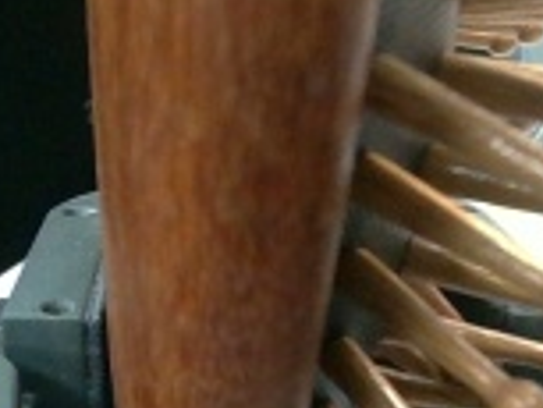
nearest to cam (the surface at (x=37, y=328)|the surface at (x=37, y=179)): The surface at (x=37, y=328).
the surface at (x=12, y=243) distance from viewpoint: 130cm.
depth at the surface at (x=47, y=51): 130cm.
